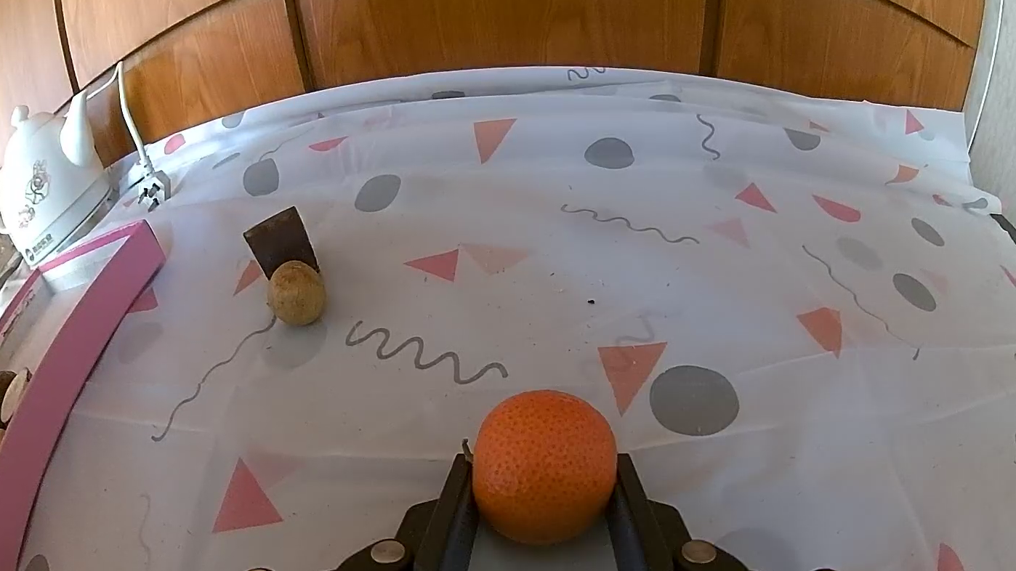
If a scanner read the photo column by column starting from the left, which would it reach first: the small golden-brown fruit at [294, 288] or the orange at [544, 449]? the small golden-brown fruit
If you extend the line from the orange at [544, 449] through the small golden-brown fruit at [294, 288] beyond the small golden-brown fruit at [294, 288], does it keep heading left or right horizontally? left
In a depth map from this camera where larger values mean farther, would the small golden-brown fruit at [294, 288] have a smaller value than the orange at [544, 449]? no
If the picture loses rows of pixels from its top, does the small golden-brown fruit at [294, 288] outlast the orange at [544, 449]? no
